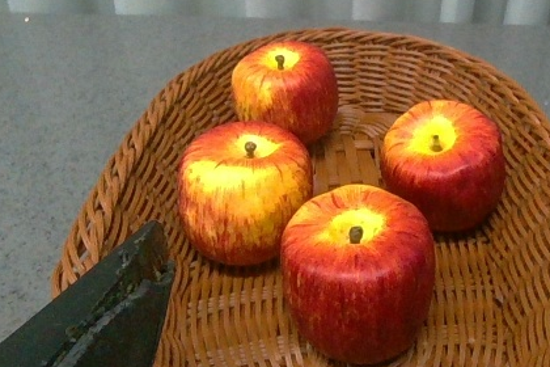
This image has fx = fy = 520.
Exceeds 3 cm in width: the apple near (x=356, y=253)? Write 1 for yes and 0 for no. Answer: 1
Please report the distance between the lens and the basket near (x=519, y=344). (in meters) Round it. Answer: 0.23 m
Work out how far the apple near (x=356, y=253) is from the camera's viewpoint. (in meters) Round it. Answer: 0.20 m
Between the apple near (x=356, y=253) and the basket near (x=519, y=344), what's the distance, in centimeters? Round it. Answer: 9 cm
